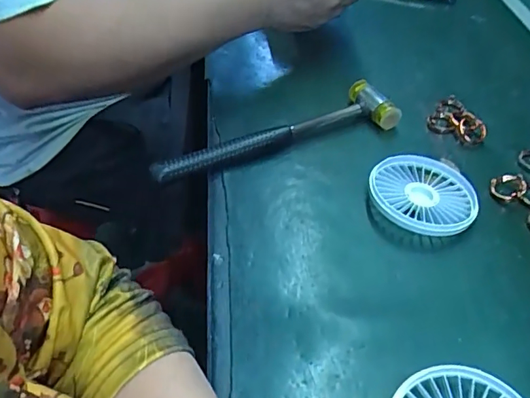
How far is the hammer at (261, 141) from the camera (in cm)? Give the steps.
Edges: (149, 168), (400, 110)
Physical span parallel to the image plane ≈ 24.8 cm
Span in the image = √((400 - 149)² + (168 - 110)²) = 258 px
Focal length ≈ 490 px
Depth = focal length · physical span / span in the image = 490 · 24.8 / 258 = 47.1 cm
